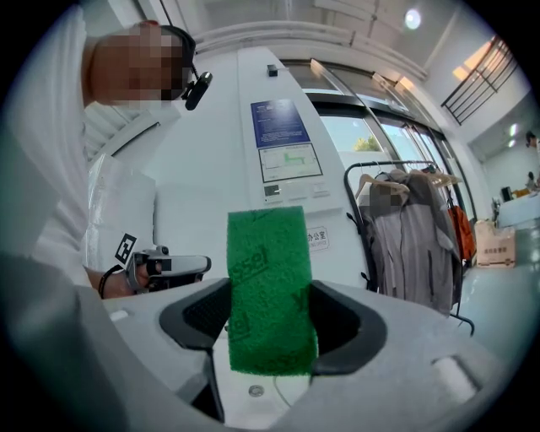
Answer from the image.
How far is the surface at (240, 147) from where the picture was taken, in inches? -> About 27.2 in.
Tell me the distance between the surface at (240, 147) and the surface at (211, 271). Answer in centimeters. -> About 70.3 cm.
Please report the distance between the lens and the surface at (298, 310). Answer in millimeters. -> About 78 mm.
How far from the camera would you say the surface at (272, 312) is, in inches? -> About 3.1 in.
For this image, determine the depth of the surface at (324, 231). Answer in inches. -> About 22.6 in.
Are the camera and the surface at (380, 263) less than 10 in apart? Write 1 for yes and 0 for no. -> 0
